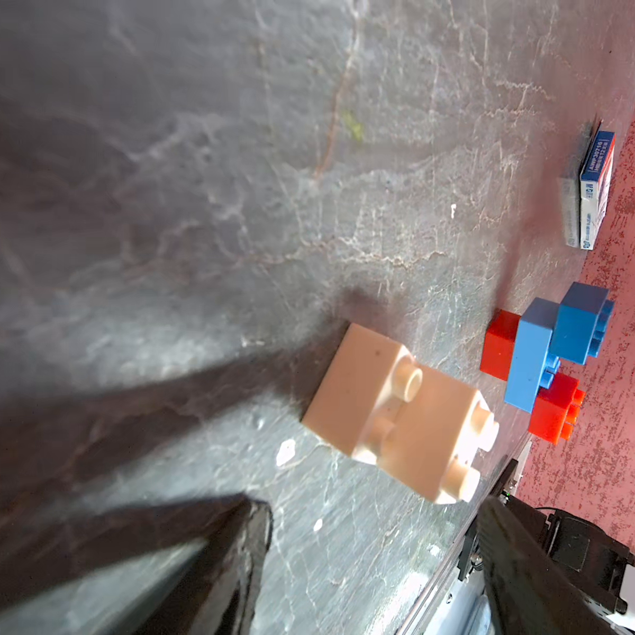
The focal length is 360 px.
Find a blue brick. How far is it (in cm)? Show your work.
Location: (537, 323)
Endpoints: (524, 410), (545, 300)
Apparent size = √((545 - 524)² + (410 - 300)²) = 112 px
Physical size ≈ 7.0 cm
Depth = focal length × physical size / apparent size = 360 × 7.0 / 112 = 22.5 cm
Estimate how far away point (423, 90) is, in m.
0.104
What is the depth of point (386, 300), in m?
0.121
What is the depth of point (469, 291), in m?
0.186
